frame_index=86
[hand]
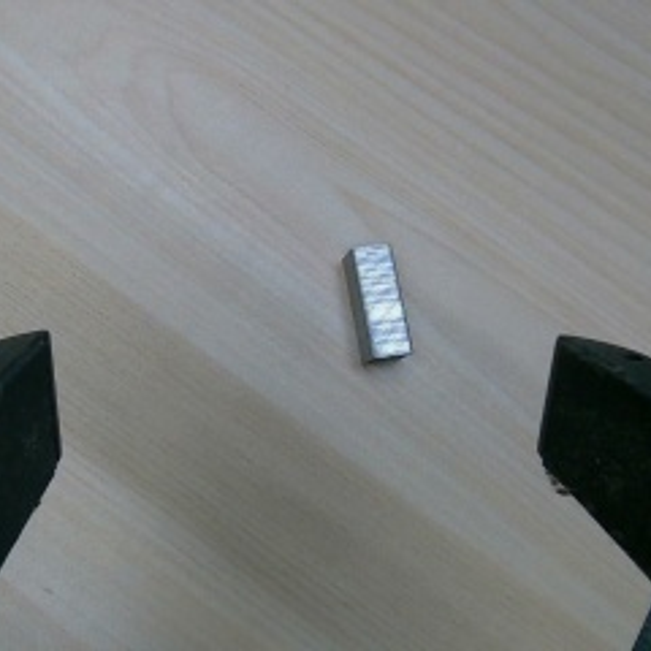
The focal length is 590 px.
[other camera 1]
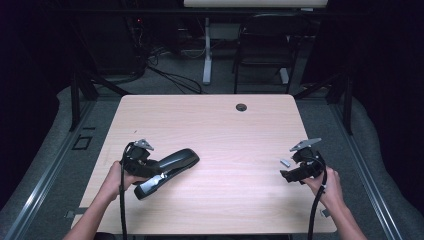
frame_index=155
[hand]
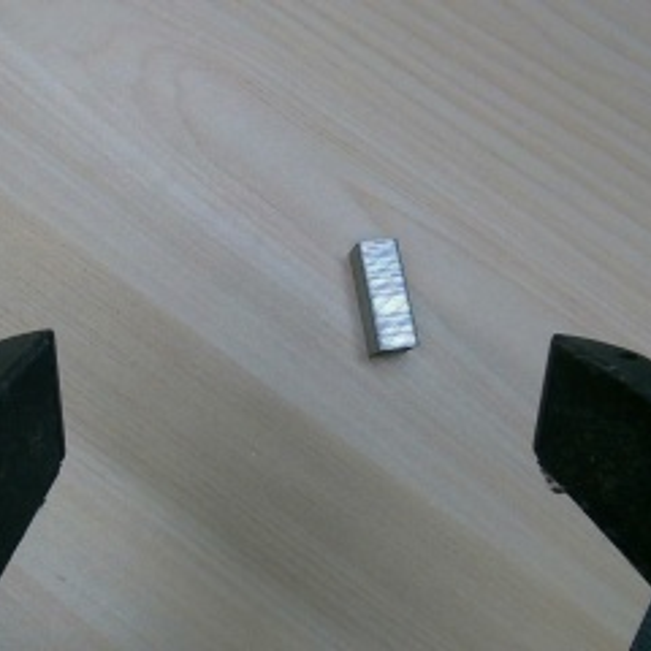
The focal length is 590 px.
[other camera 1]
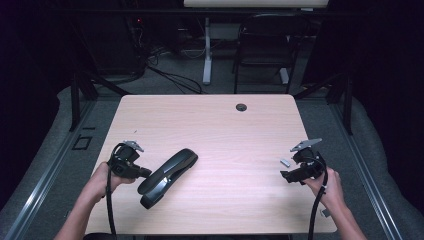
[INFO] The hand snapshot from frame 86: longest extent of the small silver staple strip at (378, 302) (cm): 4
